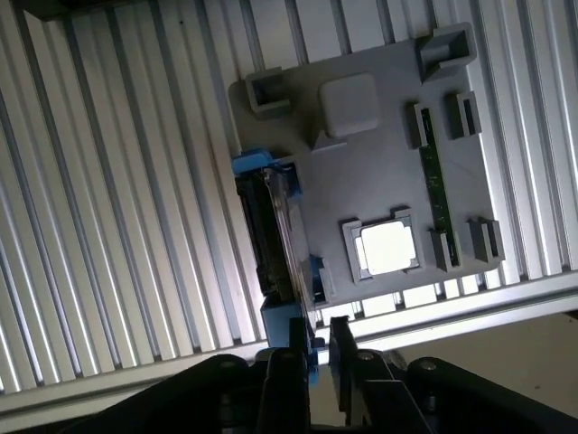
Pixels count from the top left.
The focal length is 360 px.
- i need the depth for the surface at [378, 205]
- approximately 13.1in
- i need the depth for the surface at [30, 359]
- approximately 13.6in
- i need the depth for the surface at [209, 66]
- approximately 12.7in
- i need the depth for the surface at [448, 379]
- approximately 3.8in
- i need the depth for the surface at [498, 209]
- approximately 13.3in
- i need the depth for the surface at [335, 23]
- approximately 12.8in
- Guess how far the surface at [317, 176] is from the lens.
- approximately 13.0in
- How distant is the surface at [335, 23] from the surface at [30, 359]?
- approximately 17.0in
